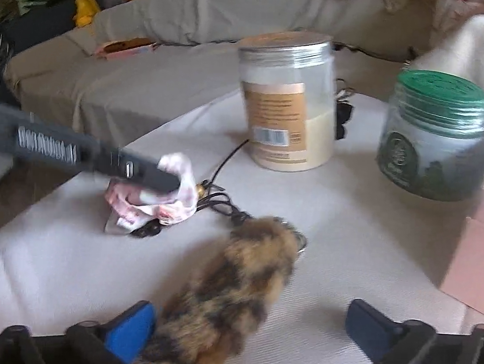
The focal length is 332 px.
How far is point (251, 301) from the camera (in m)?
0.139
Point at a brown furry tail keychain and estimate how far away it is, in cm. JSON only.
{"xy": [227, 292], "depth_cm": 13.8}
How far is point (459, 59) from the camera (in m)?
0.249
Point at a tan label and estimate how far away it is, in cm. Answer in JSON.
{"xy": [289, 105], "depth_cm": 22.5}
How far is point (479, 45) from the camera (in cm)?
23.0
